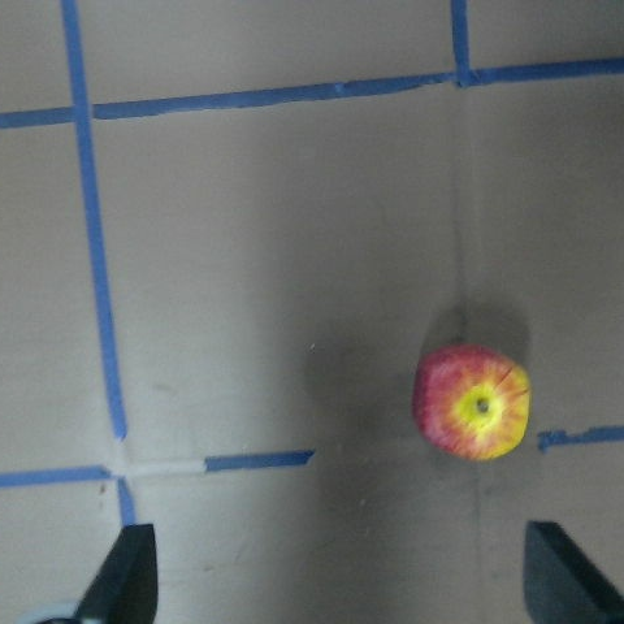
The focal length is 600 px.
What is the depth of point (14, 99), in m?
0.39
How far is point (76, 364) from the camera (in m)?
0.40
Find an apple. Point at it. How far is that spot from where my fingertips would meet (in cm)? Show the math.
Where the fingertips would meet: at (343, 530), depth ≈ 16.0 cm
Apple: at (471, 397), depth ≈ 33.6 cm
Forward = object depth - fingertip depth = 33.6 - 16.0 = 17.6 cm
Right of the fingertips ≈ 8.4 cm
Down from the fingertips ≈ -1.0 cm
Distance = sqrt(forward^2 + right^2 + down^2) = sqrt(17.6^2 + 8.4^2 + (-1.0)^2) = 19.5 cm
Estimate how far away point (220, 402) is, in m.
0.40
